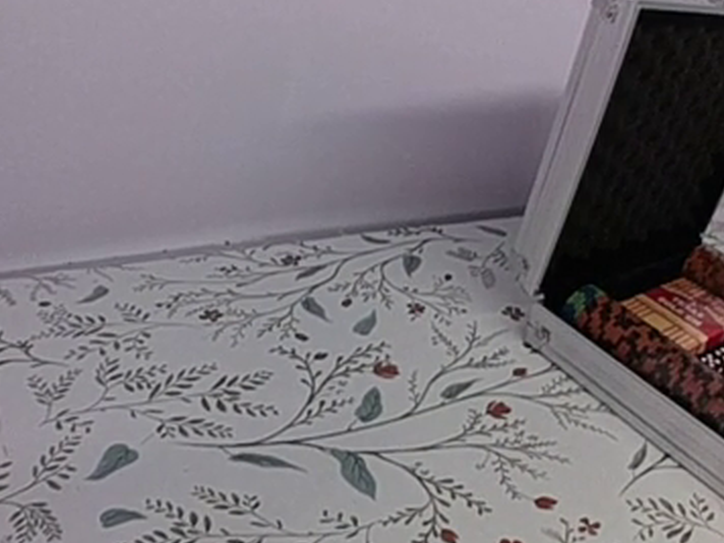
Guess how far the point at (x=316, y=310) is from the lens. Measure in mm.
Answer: 483
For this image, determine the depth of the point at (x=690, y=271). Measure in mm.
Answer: 501
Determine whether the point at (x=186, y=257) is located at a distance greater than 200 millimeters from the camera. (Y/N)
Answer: Y
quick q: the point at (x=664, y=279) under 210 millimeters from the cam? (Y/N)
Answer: N
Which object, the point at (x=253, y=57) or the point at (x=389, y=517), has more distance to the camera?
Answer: point at (x=253, y=57)
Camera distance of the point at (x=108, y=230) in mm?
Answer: 542
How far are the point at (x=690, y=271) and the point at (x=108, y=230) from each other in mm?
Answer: 467
